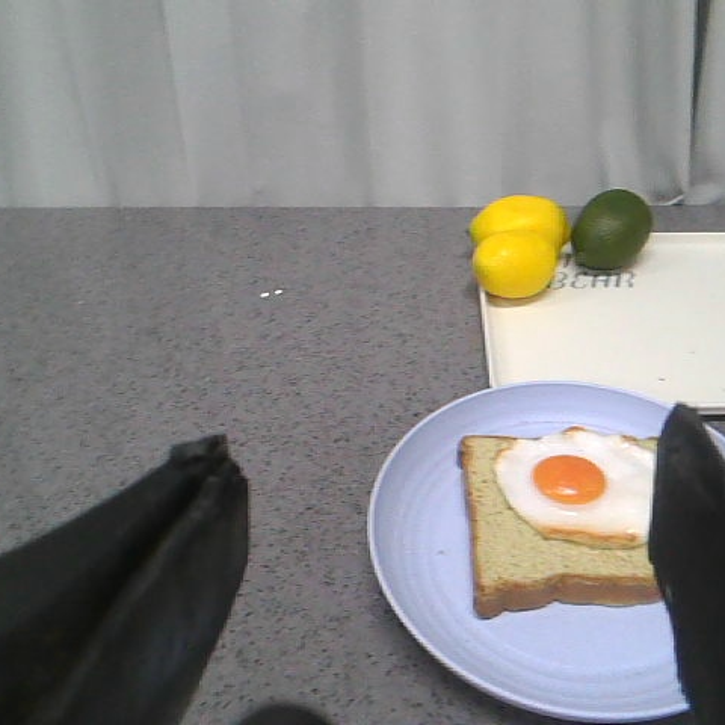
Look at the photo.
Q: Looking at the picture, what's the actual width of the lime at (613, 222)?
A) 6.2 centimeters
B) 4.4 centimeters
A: A
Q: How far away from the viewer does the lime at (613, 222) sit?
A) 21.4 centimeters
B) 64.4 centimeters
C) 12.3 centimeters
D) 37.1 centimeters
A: B
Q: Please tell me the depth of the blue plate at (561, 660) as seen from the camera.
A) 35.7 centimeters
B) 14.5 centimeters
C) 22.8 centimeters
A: A
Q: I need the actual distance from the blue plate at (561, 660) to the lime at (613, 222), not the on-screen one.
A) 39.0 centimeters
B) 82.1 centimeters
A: A
